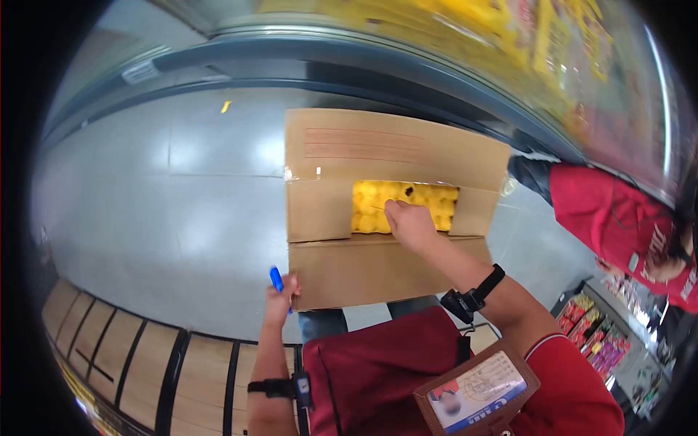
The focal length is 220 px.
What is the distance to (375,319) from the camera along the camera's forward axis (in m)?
1.39

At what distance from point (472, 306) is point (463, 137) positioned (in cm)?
38.9

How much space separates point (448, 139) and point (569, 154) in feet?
1.51

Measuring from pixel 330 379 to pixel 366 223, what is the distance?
39.3cm

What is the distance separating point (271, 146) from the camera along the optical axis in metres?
0.74

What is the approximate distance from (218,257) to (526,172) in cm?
138.6

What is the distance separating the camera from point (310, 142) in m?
0.44

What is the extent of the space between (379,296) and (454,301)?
0.639ft

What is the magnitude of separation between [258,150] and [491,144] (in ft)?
2.57

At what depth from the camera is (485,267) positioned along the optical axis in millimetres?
334

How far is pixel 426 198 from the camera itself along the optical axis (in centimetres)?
62.0

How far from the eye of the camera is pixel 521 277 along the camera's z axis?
61.41 inches

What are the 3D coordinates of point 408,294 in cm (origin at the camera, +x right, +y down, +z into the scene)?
(8.5, 15.7, 50.9)

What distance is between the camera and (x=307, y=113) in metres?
0.41

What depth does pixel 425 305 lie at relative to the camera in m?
0.53

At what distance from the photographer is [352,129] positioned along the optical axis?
17.43 inches

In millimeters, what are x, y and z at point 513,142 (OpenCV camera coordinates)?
(512, -309, 652)

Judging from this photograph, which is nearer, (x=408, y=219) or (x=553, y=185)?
(x=408, y=219)

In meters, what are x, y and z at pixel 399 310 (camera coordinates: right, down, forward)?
(0.077, 0.230, 0.587)
